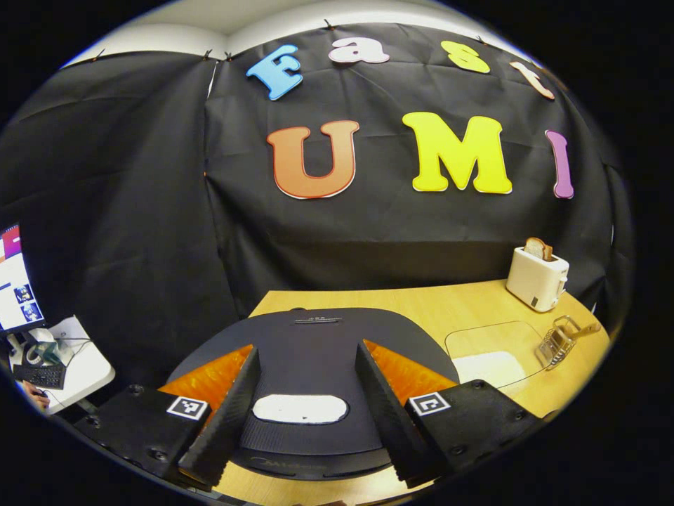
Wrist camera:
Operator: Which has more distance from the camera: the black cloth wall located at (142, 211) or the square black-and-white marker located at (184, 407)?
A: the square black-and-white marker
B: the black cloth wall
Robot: B
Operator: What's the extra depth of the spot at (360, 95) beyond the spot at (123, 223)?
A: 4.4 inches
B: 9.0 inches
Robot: A
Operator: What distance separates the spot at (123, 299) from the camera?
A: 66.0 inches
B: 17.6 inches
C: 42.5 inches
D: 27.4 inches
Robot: B
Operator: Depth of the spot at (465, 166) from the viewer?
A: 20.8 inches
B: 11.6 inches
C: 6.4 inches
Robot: A
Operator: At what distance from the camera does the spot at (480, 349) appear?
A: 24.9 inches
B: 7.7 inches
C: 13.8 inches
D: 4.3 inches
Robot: C
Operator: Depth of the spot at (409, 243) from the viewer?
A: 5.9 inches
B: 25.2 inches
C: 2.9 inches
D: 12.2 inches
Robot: B
